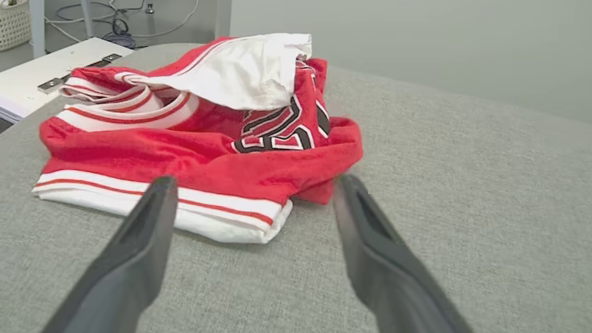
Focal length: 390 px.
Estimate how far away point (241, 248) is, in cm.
23.2
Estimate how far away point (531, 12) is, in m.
0.557
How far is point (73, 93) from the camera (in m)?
0.308
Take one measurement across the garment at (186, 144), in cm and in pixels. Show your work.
Real span ≈ 21.4 cm
Edges: (50, 155), (359, 131)
Span in pixels = sqrt((359 - 50)^2 + (155 - 131)^2) = 310 px
